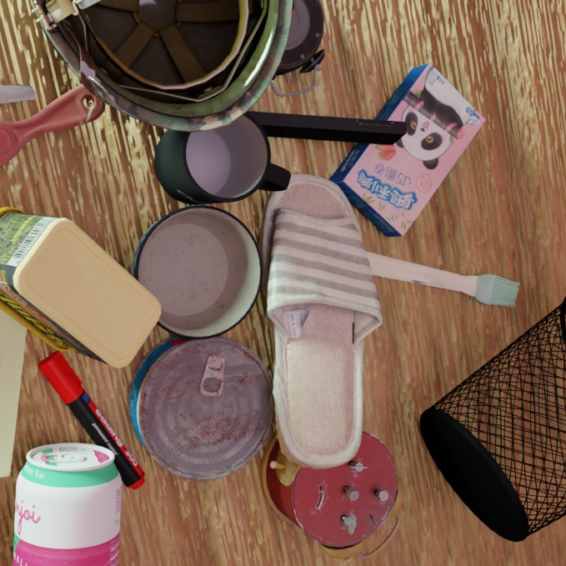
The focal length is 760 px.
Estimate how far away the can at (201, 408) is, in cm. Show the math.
Opposite edges: (129, 410), (273, 410)
Actual size ≈ 13.3 cm
Size in the image = 273 − 129 = 144 px
Distance from the camera = focal length × actual size ÷ size in the image = 760 × 13.3 ÷ 144 = 70.2 cm
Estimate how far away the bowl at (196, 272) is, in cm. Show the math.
Opposite edges: (196, 205), (196, 338)
Actual size ≈ 11.8 cm
Size in the image = 338 − 205 = 133 px
Distance from the camera = focal length × actual size ÷ size in the image = 760 × 11.8 ÷ 133 = 67.4 cm
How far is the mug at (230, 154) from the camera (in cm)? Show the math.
Opposite edges: (155, 174), (270, 152)
Actual size ≈ 10.2 cm
Size in the image = √((270 − 155)² + (174 − 152)²) = 117 px
Distance from the camera = focal length × actual size ÷ size in the image = 760 × 10.2 ÷ 117 = 66.3 cm
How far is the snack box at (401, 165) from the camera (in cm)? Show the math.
Opposite edges: (454, 86), (360, 212)
Actual size ≈ 15.7 cm
Size in the image = √((454 − 360)² + (212 − 86)²) = 157 px
Distance from the camera = focal length × actual size ÷ size in the image = 760 × 15.7 ÷ 157 = 76.0 cm
